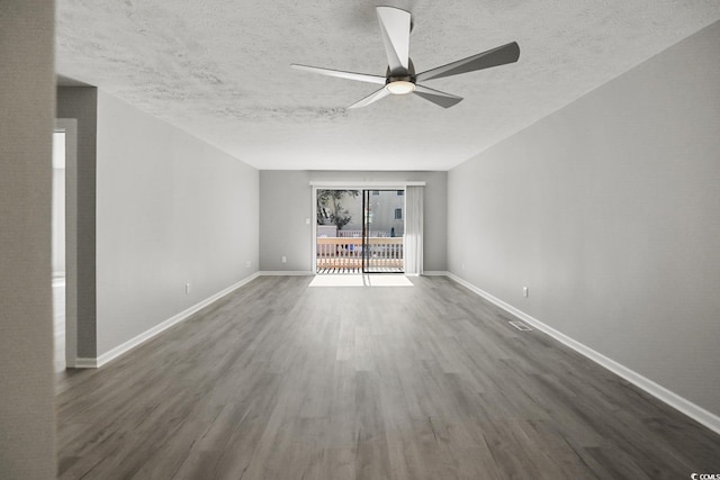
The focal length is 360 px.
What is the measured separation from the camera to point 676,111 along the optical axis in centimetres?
236

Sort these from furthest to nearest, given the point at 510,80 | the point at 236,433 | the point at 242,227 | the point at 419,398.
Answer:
the point at 242,227
the point at 510,80
the point at 419,398
the point at 236,433

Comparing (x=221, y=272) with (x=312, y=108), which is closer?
(x=312, y=108)

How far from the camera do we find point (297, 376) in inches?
110

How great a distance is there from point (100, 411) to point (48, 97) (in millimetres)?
2075

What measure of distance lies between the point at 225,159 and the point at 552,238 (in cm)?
496

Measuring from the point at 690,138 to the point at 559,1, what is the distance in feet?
4.09

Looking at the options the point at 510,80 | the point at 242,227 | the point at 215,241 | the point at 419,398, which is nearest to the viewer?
the point at 419,398

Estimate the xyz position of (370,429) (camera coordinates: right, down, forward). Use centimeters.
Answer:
(6, 108, 206)

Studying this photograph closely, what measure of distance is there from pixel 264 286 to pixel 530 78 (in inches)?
214

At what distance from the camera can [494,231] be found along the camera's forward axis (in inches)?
217

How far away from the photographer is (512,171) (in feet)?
15.9

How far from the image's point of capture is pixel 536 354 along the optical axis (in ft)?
10.7

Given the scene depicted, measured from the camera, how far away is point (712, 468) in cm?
172

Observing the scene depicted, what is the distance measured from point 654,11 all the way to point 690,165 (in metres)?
0.95

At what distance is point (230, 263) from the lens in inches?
248

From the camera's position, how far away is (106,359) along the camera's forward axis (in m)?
3.10

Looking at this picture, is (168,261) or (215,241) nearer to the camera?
(168,261)

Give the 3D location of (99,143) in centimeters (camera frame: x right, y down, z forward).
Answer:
(-221, -82, 306)

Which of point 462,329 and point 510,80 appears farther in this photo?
point 462,329

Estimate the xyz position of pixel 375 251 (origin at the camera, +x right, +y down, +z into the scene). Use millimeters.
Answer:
(407, 301, 9695)

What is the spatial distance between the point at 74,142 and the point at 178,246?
163 cm

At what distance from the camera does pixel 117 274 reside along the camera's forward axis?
10.8 feet
